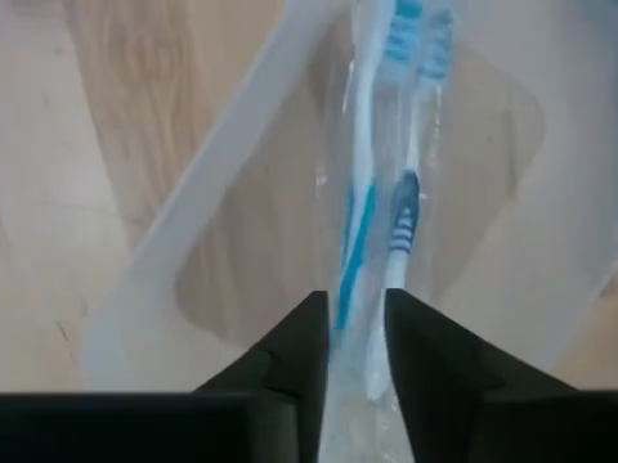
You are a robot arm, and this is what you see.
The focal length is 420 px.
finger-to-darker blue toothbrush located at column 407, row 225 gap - 3 inches
